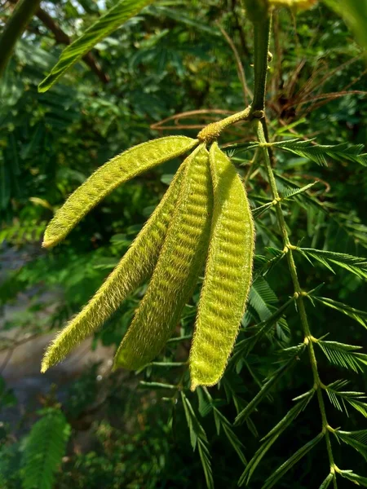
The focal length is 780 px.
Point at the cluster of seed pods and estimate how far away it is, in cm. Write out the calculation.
Pixel: (169, 258)
Endpoints: (149, 361), (191, 138)
Size in the image = √((191 − 149)² + (361 − 138)²) = 227 px
Real size ≈ 6.1 cm
Distance from the camera = focal length × real size ÷ size in the image = 780 × 6.1 ÷ 227 = 21.0 cm
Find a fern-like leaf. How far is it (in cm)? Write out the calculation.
Pixel: (275, 436)
Endpoints: (238, 484), (312, 389)
Size in the image = √((312 − 238)² + (484 − 389)²) = 120 px
Real size ≈ 3.5 cm
Distance from the camera = focal length × real size ÷ size in the image = 780 × 3.5 ÷ 120 = 22.8 cm
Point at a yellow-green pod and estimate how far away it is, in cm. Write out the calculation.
Pixel: (223, 275)
Endpoints: (211, 385), (228, 160)
Size in the image = √((228 − 211)² + (385 − 160)²) = 226 px
Real size ≈ 5.8 cm
Distance from the camera = focal length × real size ÷ size in the image = 780 × 5.8 ÷ 226 = 20.0 cm
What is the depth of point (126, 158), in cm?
21.5
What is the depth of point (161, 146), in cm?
21.4
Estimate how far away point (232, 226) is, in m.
0.202
